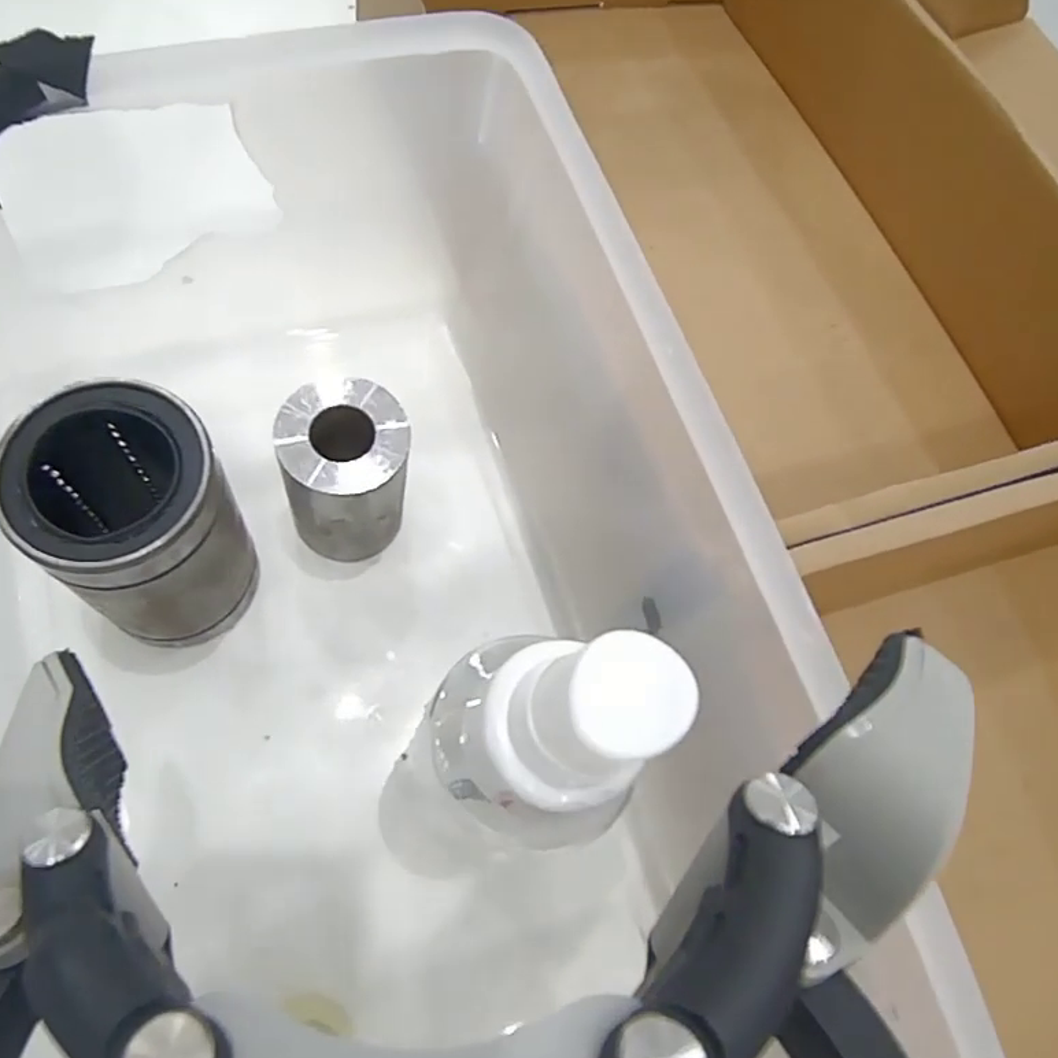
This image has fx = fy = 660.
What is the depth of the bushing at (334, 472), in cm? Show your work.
Actual size ≈ 3.4 cm
Edge pixels: (284, 481), (408, 460)
Size in pixels = sqrt((408 - 284)^2 + (481 - 460)^2) = 126 px
Distance = focal length * actual size / size in pixels = 660 * 3.4 / 126 = 17.8 cm
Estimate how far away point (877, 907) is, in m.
0.081
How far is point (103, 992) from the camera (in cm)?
6.7
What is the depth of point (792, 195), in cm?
29.2
